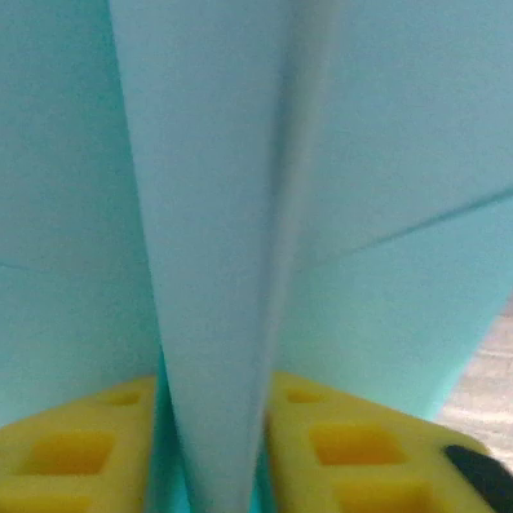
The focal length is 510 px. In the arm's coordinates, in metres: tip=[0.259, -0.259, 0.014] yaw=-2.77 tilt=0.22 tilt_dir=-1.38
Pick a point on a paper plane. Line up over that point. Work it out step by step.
Paper plane: at (208, 157)
Spot straight below the gripper: (208, 398)
Error right in the picture ~ 0.000 m
Error up in the picture ~ 0.046 m
Picture right, in the arm's axes = (cos(yaw), sin(yaw)) = (cos(-2.77), sin(-2.77)) = (-0.932, -0.363)
Picture up, in the arm's axes = (-sin(yaw), cos(yaw)) = (0.363, -0.932)
Move = error right * picture right + error up * picture up = 0.000 * (-0.932, -0.363) + 0.046 * (0.363, -0.932) = (0.017, -0.043) m
Target = tip + move = (0.259, -0.259) + (0.017, -0.043) = (0.276, -0.302) m
Distance to move = sqrt(0.017**2 + (-0.043)**2) = 0.046 m
Lined up before moving (within 0.02 m)? 0.046 >= 0.02, so no
